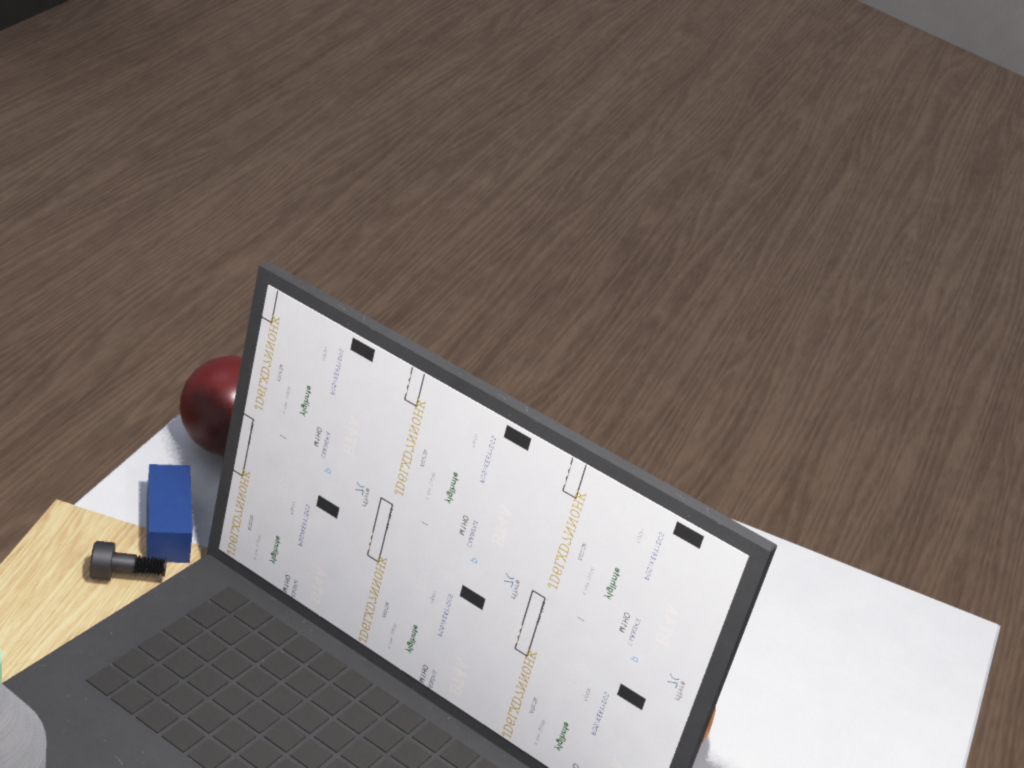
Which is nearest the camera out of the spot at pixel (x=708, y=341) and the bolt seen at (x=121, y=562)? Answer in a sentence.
Between the spot at pixel (x=708, y=341) and the bolt seen at (x=121, y=562), the one that comes first in depth is the bolt seen at (x=121, y=562).
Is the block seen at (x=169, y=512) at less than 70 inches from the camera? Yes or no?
yes
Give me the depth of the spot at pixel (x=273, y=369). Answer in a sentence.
The range from the camera to the spot at pixel (x=273, y=369) is 36.2 inches.
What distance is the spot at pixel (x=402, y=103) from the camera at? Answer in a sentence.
Measured from the camera, the spot at pixel (x=402, y=103) is 120.9 inches away.
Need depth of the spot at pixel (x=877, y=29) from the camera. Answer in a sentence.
As far as I can tell, the spot at pixel (x=877, y=29) is 153.2 inches from the camera.
